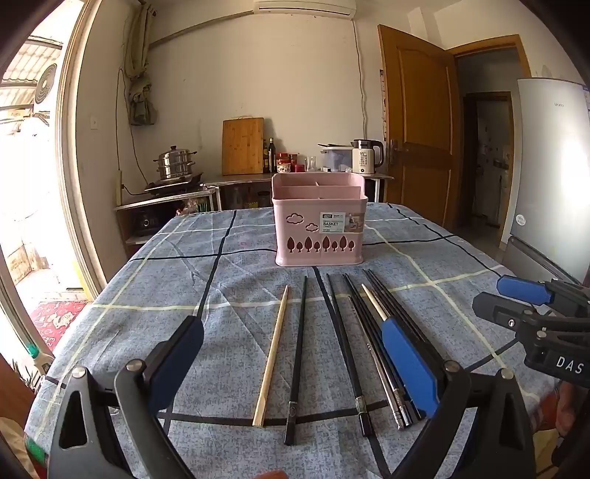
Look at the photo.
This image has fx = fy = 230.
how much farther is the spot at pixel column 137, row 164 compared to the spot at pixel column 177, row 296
3.5 ft
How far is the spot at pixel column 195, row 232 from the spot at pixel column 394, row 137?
4.7 ft
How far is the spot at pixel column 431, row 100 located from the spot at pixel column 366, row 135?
2.2 ft
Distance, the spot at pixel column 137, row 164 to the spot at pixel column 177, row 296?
5.4 ft
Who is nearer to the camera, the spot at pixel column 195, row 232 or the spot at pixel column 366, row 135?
the spot at pixel column 195, row 232
